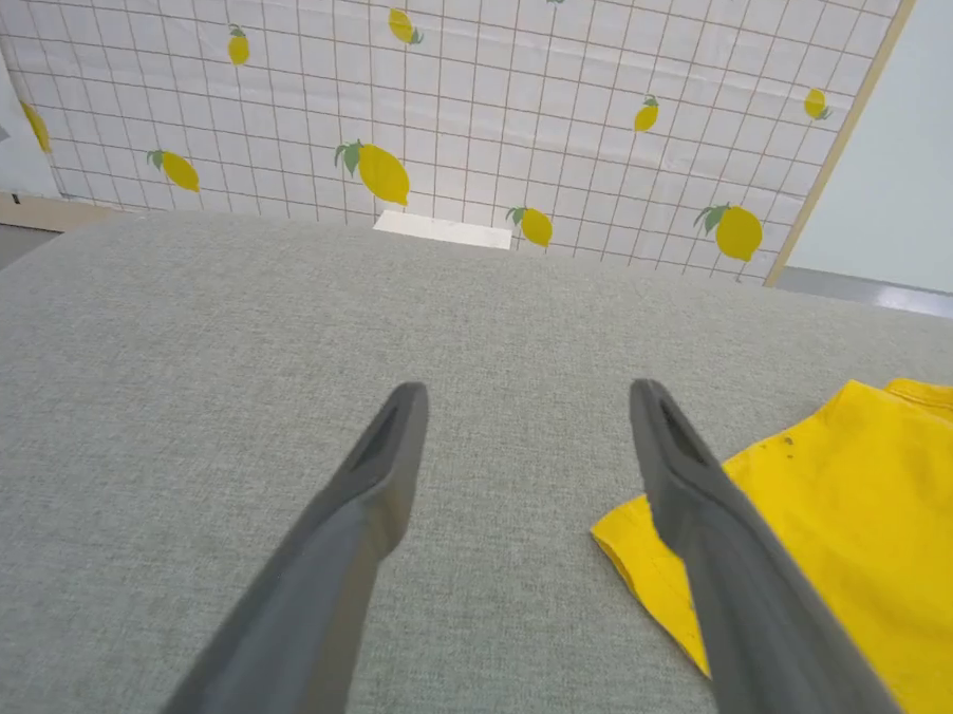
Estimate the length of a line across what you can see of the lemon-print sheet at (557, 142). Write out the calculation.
Actual span ≈ 122.3 cm
Endpoints: (47, 142), (834, 142)
Apparent span = 834 - 47 = 787 px
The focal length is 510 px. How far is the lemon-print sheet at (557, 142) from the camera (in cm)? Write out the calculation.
Depth = focal length * actual span / apparent span = 510 * 122.3 / 787 = 79.3 cm
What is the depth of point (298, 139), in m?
0.778
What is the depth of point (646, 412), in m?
0.095
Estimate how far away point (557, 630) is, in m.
0.157
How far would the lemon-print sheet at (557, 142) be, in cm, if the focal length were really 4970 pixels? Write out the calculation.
Depth = focal length * actual span / apparent span = 4970 * 122.3 / 787 = 772.3 cm
